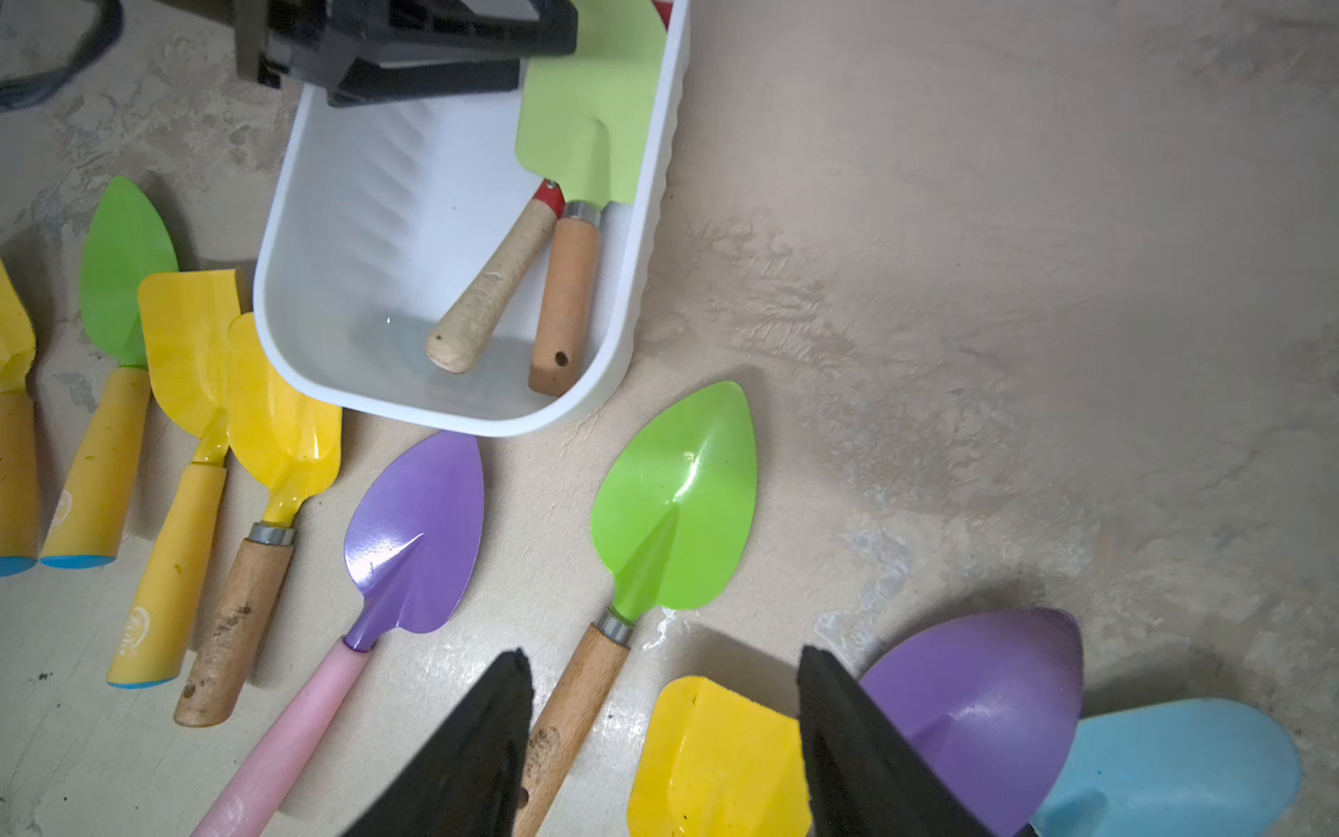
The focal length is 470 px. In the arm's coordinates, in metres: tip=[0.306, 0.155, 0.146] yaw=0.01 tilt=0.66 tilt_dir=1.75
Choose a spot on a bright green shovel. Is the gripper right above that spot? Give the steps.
Bright green shovel: at (672, 501)
Where the gripper would land: (697, 585)
Error right in the picture: about -0.013 m
Error up in the picture: about 0.036 m
Picture right, in the arm's axes = (cos(yaw), sin(yaw)) = (cos(0.01), sin(0.01)) = (1.000, 0.010)
Picture up, in the arm's axes = (-sin(yaw), cos(yaw)) = (-0.010, 1.000)
Move = error right * picture right + error up * picture up = -0.013 * (1.000, 0.010) + 0.036 * (-0.010, 1.000) = (-0.013, 0.036) m
Target = tip + move = (0.306, 0.155) + (-0.013, 0.036) = (0.293, 0.191) m
Length of the move = sqrt((-0.013)^2 + 0.036^2) = 0.038 m
Lined up (within 0.02 m)? 0.038 >= 0.02, so no
